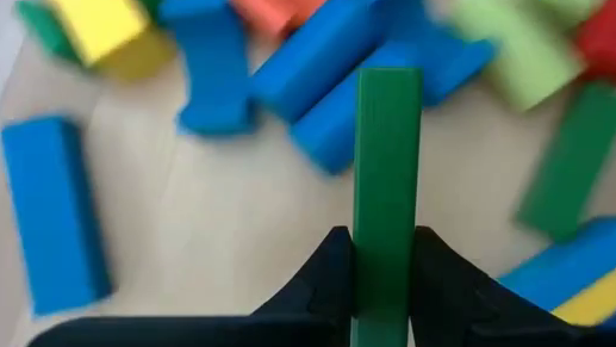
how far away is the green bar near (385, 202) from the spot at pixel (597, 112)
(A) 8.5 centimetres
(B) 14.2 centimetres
B
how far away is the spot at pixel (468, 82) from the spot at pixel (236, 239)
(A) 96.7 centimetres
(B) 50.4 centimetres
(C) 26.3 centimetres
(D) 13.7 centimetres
D
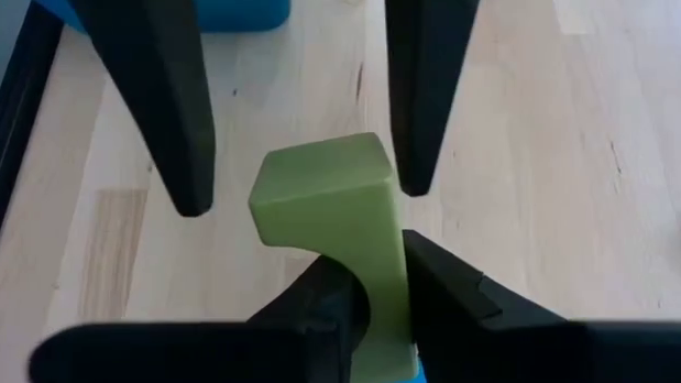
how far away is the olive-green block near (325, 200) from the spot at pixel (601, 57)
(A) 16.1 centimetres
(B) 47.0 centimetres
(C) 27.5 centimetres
C
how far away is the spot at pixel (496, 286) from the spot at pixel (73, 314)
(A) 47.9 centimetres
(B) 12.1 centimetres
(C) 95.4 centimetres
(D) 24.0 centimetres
D
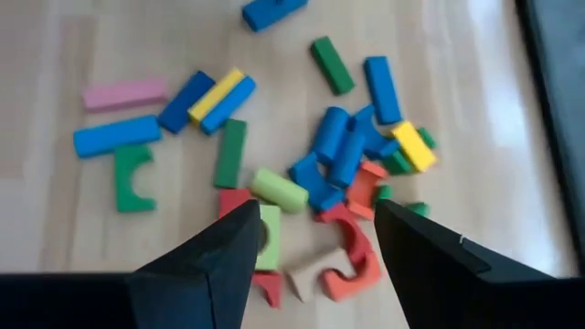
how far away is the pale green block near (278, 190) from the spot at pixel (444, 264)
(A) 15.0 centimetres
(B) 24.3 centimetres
B
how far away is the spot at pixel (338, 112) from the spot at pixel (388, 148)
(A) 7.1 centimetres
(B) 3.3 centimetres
A
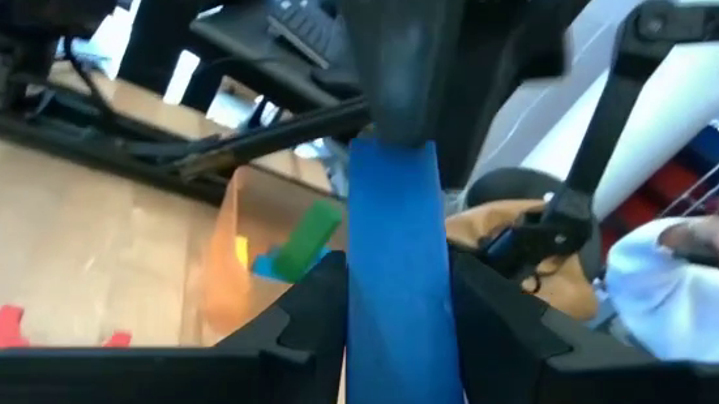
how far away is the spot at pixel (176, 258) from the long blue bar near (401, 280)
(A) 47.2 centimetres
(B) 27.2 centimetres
B
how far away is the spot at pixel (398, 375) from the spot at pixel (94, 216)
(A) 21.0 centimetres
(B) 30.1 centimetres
B
